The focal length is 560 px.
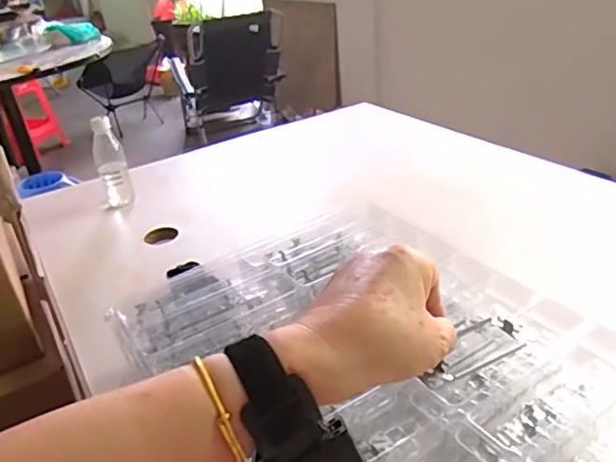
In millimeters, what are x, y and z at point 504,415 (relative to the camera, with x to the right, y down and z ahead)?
(169, 159, 480)

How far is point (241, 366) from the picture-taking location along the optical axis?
0.925 feet

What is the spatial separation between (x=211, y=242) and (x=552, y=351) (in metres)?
0.62

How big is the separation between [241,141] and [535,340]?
3.091 feet

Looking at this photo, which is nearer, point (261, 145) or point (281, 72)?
point (261, 145)

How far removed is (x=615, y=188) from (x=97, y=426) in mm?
1099

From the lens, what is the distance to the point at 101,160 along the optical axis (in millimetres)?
1052

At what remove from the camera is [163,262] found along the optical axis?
0.94 metres

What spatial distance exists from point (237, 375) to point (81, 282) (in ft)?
2.33

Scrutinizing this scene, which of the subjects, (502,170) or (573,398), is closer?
(573,398)

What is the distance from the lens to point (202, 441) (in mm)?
264

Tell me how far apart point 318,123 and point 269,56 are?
1.36m

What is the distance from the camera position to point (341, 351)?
285 mm

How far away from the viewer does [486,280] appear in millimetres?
565

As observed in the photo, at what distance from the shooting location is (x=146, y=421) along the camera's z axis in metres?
0.26

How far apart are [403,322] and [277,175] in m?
0.96

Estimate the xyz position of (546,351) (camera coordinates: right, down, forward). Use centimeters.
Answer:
(21.6, 10.8, 50.4)

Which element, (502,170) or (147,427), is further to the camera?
(502,170)

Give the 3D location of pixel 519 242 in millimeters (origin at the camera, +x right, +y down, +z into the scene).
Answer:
(325, 18, 858)

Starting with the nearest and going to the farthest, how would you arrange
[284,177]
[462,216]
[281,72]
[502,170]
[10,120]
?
[462,216]
[502,170]
[284,177]
[10,120]
[281,72]

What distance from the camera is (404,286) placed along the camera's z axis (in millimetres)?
321

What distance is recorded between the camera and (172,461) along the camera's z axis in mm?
259

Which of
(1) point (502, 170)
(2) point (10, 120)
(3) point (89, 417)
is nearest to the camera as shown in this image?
(3) point (89, 417)
